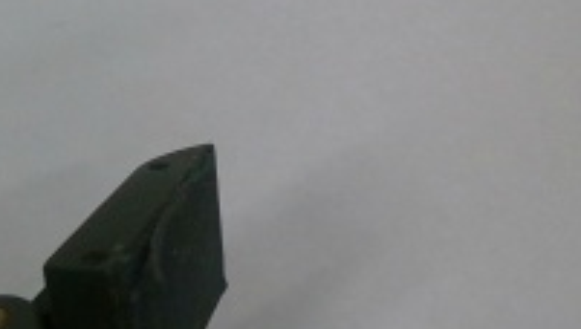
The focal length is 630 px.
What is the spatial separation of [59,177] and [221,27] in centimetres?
6.8

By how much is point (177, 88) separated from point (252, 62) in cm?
2.5

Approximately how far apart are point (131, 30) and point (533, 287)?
138 millimetres

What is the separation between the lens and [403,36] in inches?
8.49

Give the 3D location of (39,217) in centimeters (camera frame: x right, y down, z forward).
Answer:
(-5.8, 1.3, 15.3)

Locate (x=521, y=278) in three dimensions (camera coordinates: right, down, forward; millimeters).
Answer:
(68, 33, 176)

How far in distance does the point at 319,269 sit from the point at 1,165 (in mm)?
81

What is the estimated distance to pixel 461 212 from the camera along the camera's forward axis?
0.600 ft

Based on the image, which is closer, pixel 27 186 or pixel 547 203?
pixel 27 186

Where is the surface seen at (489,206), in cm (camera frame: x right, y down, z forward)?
(6.1, 1.3, 18.6)

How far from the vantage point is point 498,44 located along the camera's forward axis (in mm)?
226

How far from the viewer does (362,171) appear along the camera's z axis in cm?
18.2

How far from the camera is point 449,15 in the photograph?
227 millimetres

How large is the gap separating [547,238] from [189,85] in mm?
117

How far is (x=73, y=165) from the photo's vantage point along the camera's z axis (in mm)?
162

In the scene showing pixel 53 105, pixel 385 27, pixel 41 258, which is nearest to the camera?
pixel 41 258

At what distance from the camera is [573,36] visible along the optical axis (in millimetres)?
240

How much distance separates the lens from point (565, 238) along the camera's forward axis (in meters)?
0.187

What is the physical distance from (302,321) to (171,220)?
80mm

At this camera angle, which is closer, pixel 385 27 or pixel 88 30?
pixel 88 30

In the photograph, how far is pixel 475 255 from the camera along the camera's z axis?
6.94 inches

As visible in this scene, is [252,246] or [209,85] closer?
[252,246]

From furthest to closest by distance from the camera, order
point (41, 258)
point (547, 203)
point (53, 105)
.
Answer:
point (547, 203) → point (53, 105) → point (41, 258)
